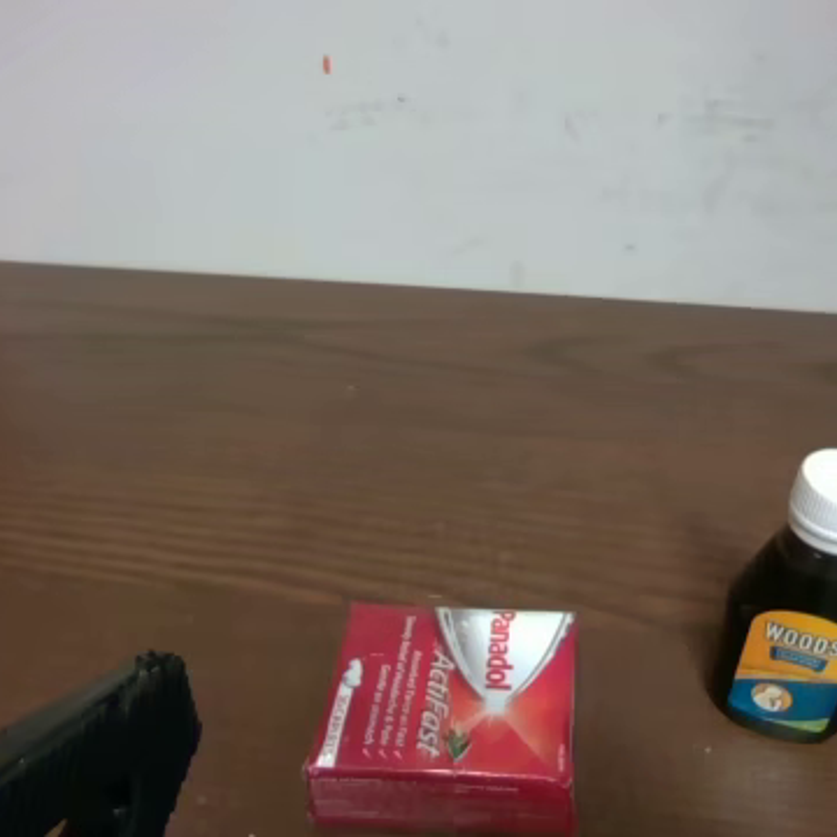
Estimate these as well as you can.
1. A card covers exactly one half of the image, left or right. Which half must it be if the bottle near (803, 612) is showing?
Left.
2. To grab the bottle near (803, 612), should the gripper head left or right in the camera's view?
Right.
